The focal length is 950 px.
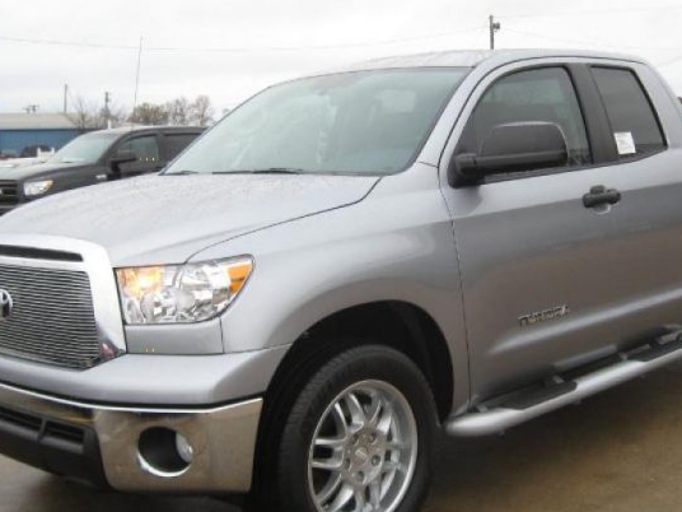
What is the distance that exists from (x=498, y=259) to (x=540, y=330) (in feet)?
1.38

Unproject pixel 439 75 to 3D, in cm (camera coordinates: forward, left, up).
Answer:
(425, -44, 80)

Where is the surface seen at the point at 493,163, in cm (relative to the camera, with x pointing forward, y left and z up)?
(368, -59, 36)

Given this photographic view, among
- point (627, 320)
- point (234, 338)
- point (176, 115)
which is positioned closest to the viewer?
point (234, 338)

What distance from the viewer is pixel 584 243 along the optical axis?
13.7 ft

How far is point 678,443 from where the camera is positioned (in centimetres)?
460

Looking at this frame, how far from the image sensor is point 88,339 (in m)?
3.14

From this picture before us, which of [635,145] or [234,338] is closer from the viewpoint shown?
[234,338]

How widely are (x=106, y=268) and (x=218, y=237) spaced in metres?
0.37

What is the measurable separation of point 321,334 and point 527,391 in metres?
1.17

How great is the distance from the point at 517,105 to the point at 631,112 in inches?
35.6

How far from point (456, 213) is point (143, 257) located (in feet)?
4.12

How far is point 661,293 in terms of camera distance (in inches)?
185

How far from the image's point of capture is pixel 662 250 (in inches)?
182

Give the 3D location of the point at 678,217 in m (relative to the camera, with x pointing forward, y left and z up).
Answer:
(4.74, -1.71, 0.20)

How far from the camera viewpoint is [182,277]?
3.08m

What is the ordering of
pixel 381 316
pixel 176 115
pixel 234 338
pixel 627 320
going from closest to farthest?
pixel 234 338 < pixel 381 316 < pixel 627 320 < pixel 176 115

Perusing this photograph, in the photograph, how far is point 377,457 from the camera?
347 centimetres

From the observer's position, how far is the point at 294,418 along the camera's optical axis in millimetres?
3124

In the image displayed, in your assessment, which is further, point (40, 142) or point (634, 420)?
point (40, 142)

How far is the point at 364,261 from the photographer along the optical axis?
3.35m

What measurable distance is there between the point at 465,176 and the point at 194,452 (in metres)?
1.53

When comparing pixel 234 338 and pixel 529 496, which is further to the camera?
pixel 529 496
